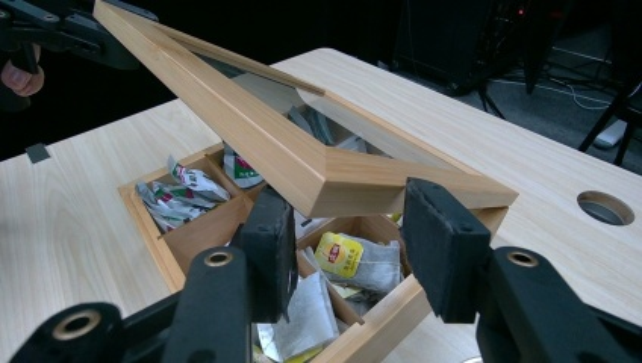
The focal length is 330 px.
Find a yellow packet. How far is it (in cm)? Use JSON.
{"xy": [339, 250], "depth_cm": 24.1}
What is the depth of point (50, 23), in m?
0.20
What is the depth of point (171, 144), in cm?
45.3
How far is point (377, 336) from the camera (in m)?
0.19
